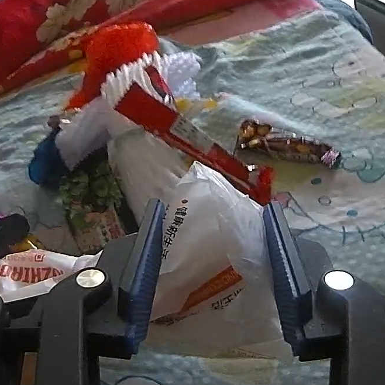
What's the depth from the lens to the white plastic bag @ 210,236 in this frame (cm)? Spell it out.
ten centimetres
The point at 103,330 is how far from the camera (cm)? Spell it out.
seven centimetres
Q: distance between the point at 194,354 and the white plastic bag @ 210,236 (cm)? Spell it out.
ten centimetres
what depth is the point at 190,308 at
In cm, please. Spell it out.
eleven centimetres
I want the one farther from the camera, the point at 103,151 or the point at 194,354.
the point at 103,151
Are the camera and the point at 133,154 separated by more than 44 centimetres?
no
